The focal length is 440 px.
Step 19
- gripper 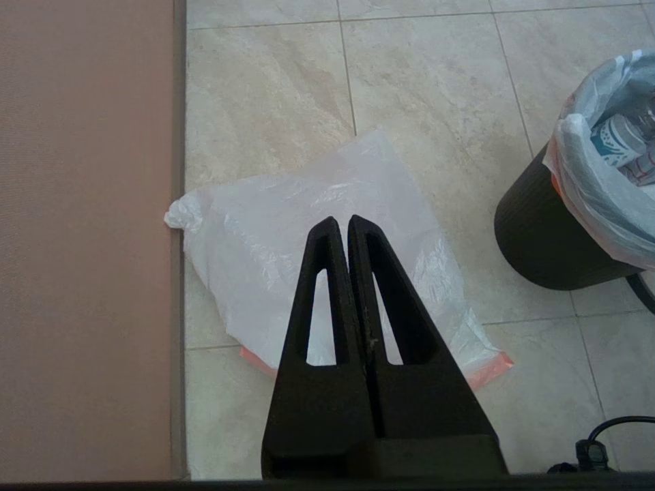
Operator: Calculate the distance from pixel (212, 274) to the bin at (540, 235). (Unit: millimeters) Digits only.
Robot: 434
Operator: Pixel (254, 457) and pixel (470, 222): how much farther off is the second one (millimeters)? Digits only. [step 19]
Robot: 137
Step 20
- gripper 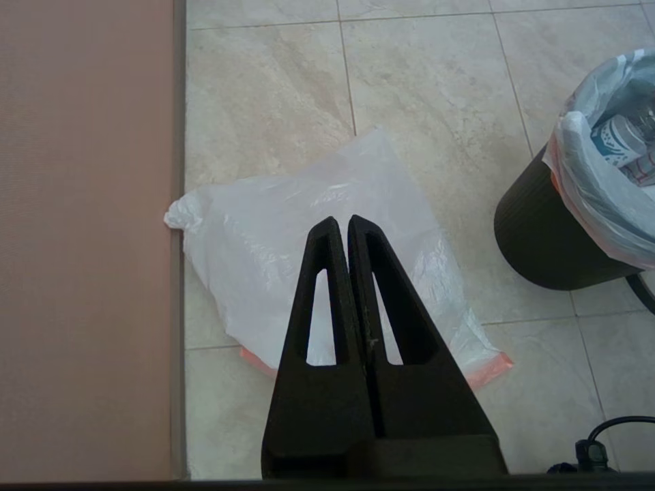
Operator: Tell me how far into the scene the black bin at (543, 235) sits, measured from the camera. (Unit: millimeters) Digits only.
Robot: 602
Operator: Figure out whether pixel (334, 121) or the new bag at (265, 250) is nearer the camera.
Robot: new bag at (265, 250)
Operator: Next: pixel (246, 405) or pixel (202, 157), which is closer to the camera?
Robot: pixel (246, 405)
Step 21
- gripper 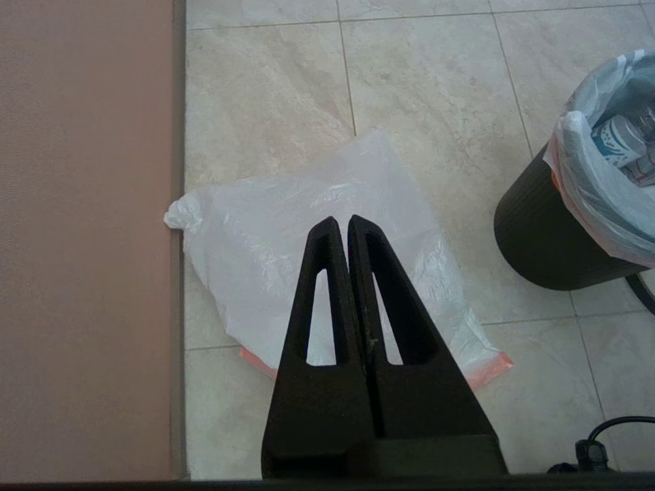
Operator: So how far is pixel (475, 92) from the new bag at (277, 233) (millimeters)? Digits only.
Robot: 525
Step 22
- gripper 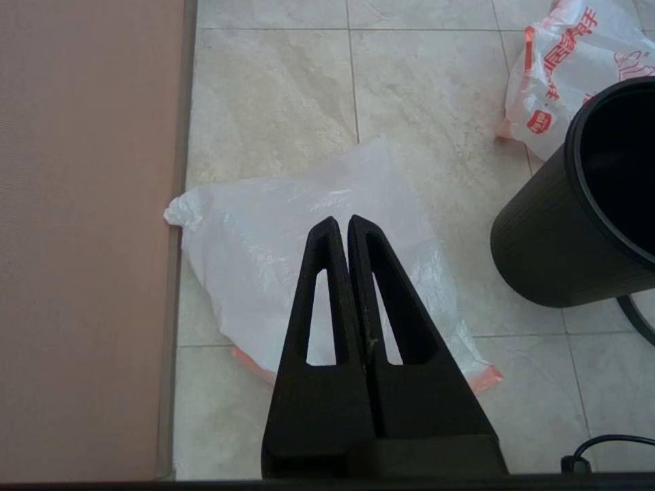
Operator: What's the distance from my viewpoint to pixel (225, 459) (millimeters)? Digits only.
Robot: 623
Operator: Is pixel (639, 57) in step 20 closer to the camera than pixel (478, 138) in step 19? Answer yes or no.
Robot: yes
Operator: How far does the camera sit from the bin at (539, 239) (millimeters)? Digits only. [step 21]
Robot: 620
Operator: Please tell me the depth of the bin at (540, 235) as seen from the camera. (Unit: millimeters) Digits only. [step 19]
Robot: 610
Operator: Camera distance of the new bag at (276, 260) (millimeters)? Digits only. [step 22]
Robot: 547
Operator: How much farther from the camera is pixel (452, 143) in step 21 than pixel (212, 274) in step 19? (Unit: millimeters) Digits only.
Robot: 260
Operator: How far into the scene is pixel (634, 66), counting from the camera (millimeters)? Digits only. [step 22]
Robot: 743
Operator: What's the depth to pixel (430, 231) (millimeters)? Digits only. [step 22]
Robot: 690
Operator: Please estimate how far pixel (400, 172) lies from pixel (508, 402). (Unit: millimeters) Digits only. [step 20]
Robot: 379
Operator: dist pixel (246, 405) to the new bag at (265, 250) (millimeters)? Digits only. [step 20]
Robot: 255
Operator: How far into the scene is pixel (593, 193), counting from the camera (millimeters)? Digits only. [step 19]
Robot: 476
